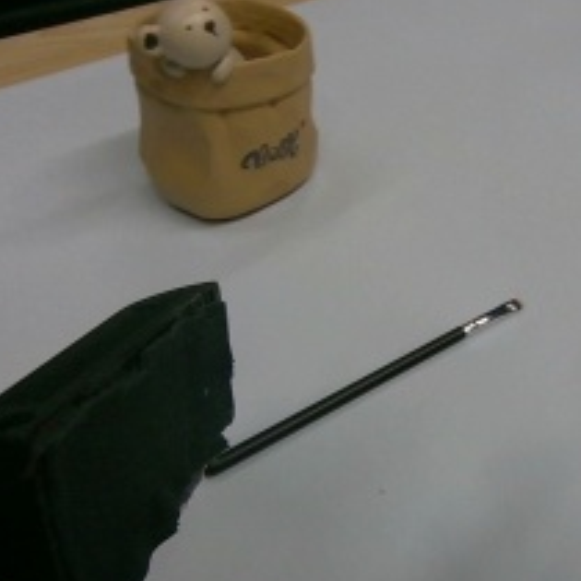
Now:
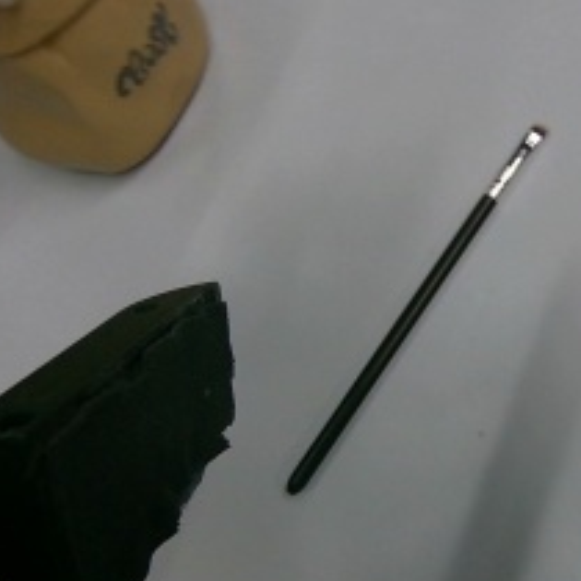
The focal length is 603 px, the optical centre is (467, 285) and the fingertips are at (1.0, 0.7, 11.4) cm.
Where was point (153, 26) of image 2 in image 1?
[285, 139]
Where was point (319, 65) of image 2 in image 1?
[379, 212]
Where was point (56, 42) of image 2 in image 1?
[227, 115]
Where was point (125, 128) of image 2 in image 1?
[229, 190]
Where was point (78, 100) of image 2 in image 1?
[215, 155]
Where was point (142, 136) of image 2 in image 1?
[235, 202]
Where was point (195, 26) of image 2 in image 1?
[309, 156]
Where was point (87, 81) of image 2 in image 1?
[228, 147]
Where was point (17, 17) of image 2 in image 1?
[216, 91]
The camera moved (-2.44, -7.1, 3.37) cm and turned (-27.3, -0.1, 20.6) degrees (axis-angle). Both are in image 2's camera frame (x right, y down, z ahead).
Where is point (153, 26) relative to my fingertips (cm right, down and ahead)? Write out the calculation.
In image 1: (285, 139)
Lens distortion: small
Corrected for the turn = (285, 139) rotated by (27.3, 0.1, -20.6) degrees = (133, -124)
Disparity in y = -124 - 26 = -150 px
Pixels from centre = -124 - 285 = -409 px
Depth = (focal length × move down - pixels from centre × move ahead) / disparity = (603 × (-7.1) - (-409) × 3.37) / (-150) = (-4281.3 - (-1378.33)) / (-150) = -2902.97 / (-150) = 19.4 cm
Right of the camera ≈ -10.3 cm
Down from the camera ≈ -8.4 cm
From the fingertips = (right, down, depth) - fingertips = (-10.3, -8.4, 19.4) - (1.0, 0.7, 11.4) = (-11.3, -9.1, 8.0) cm
Between the fingers? no
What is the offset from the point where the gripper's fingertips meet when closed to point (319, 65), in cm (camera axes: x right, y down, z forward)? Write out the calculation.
In image 1: (379, 212)
Lens distortion: small
Corrected for the turn = (379, 212) rotated by (27.3, 0.1, -20.6) degrees = (283, -70)
Disparity in y = -70 - 65 = -135 px
Pixels from centre = -70 - 285 = -355 px
Depth = (focal length × move down - pixels from centre × move ahead) / disparity = (603 × (-7.1) - (-355) × 3.37) / (-135) = (-4281.3 - (-1196.35)) / (-135) = -3084.95 / (-135) = 22.9 cm
Right of the camera = (x - centre x) × depth / focal length = (319 - 467) × 22.9 / 603 = -5.6 cm
Down from the camera = (y - centre y) × depth / focal length = (65 - 285) × 22.9 / 603 = -8.4 cm
From the fingertips = (right, down, depth) - fingertips = (-5.6, -8.4, 22.9) - (1.0, 0.7, 11.4) = (-6.6, -9.1, 11.5) cm
Between the fingers? no
